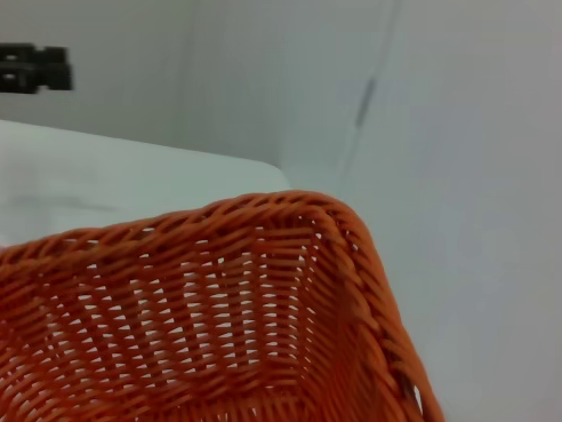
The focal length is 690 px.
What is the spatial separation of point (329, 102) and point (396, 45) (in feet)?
0.389

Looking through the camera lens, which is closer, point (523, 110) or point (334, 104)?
point (523, 110)

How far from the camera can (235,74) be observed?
2.907 feet

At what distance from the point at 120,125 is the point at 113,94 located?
0.048m

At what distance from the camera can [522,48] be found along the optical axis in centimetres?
39.3

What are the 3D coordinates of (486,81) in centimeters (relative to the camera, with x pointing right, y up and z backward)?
(12.3, 7.7, -42.2)

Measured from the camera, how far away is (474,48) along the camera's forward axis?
1.425 feet

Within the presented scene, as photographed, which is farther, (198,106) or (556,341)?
(198,106)

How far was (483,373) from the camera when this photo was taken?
41.1 centimetres

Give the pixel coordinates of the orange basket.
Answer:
(184, 393)

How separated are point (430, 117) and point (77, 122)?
0.684 metres

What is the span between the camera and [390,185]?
1.715 feet

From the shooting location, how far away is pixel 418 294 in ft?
1.572

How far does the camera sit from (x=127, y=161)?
0.683 m

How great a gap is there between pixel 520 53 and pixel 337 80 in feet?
0.783

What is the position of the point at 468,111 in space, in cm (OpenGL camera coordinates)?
(11.7, 6.2, -43.6)

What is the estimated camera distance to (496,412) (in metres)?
0.400

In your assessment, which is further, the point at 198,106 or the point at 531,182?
the point at 198,106
